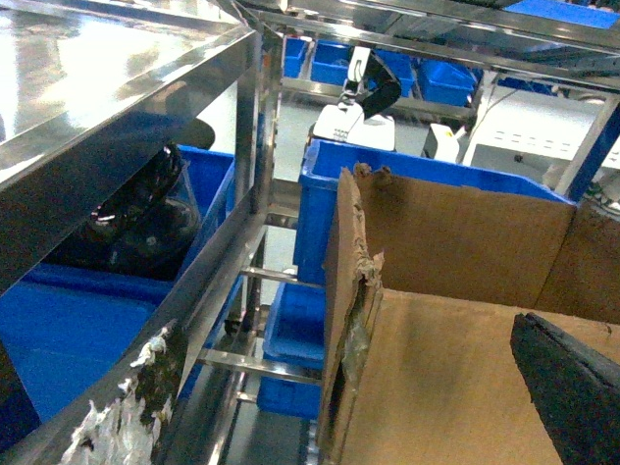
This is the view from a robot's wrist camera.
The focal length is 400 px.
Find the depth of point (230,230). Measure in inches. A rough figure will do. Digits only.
29

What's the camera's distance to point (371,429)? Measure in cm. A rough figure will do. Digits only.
24

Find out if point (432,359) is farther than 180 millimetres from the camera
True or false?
true

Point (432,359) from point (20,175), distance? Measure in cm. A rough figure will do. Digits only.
22

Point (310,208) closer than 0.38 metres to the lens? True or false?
false

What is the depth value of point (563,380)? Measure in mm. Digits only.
80

